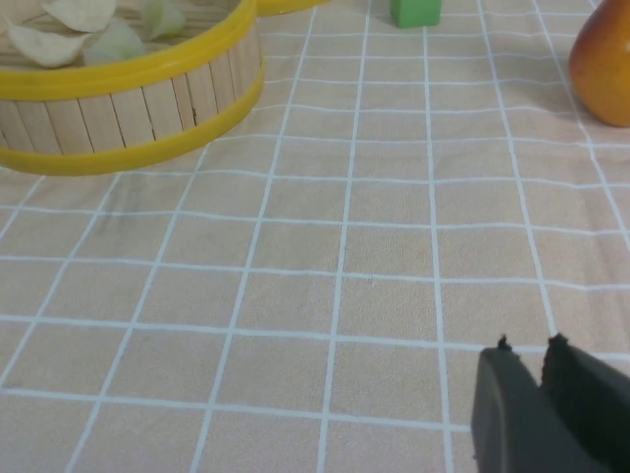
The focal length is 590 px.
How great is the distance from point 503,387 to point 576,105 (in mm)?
375

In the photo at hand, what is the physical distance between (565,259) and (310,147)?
0.565ft

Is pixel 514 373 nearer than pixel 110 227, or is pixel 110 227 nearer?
pixel 514 373

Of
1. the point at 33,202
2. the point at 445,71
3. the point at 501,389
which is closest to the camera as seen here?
the point at 501,389

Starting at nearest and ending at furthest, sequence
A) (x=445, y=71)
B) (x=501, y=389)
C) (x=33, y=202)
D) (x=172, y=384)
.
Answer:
(x=501, y=389) < (x=172, y=384) < (x=33, y=202) < (x=445, y=71)

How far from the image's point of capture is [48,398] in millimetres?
258

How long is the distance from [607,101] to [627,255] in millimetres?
123

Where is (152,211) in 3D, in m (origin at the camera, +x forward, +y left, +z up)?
(0.352, 0.097, 0.015)

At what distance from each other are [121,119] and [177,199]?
6.0 centimetres

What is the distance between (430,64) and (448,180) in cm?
15.1

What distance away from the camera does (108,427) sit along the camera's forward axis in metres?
0.247

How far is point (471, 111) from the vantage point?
1.381 ft

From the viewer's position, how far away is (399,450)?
23.6cm

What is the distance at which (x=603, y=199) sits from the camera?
0.345 m

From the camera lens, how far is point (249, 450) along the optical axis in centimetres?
23.7

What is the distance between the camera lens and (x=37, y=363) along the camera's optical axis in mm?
273

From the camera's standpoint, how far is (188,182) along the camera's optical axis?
1.222ft

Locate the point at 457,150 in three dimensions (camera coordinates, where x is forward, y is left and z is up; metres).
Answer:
(0.386, -0.091, 0.055)

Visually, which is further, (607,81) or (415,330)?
(607,81)

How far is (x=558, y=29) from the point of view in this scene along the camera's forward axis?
1.669 feet

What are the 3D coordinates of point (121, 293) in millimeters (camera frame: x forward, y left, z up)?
(304, 100, -29)

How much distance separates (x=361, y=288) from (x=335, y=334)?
0.032m

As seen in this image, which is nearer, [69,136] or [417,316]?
[417,316]
